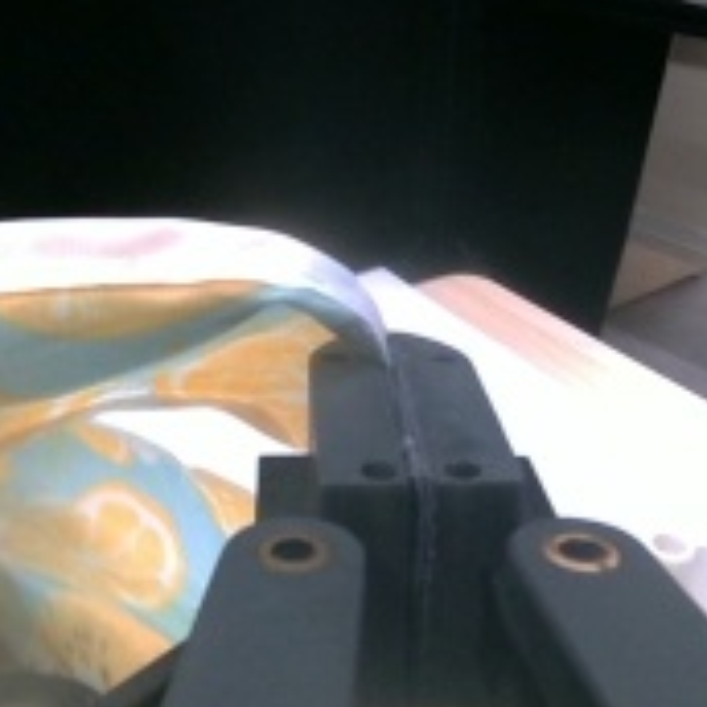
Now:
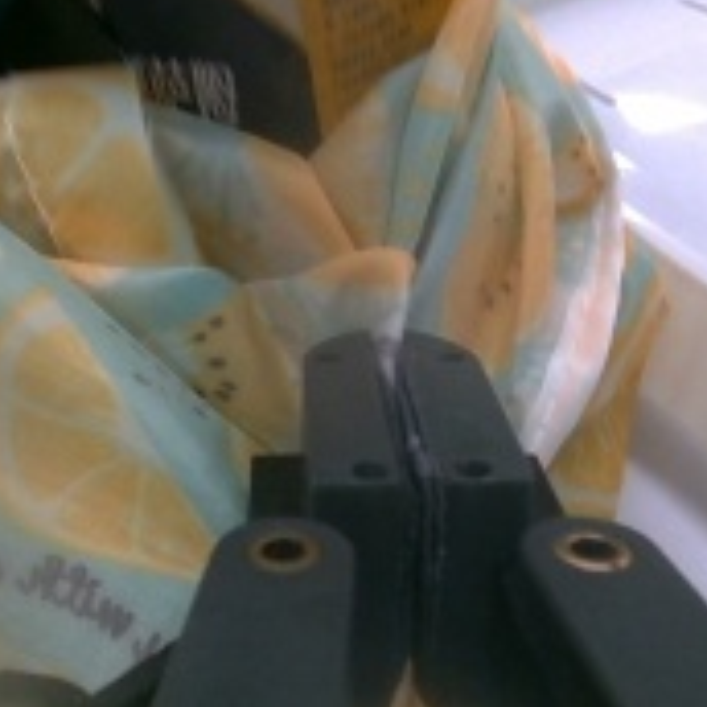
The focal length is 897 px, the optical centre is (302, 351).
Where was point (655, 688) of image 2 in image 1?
on the gripper
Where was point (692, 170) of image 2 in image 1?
out of view
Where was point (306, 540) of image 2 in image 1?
on the gripper
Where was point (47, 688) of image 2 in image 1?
on the gripper
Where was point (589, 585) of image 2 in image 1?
on the gripper
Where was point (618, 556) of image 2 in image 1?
on the gripper
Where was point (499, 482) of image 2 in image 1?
on the gripper
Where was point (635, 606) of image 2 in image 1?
on the gripper
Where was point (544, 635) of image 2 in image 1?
on the gripper
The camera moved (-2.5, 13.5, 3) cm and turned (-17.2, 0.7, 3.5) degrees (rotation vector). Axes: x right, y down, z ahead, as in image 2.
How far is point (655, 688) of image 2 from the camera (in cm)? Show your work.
In image 1: it moves with the camera, so can't triangulate
Depth ≈ 5.4 cm
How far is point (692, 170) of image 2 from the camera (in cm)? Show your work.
In image 1: out of view, so can't triangulate
Depth ≈ 22.7 cm
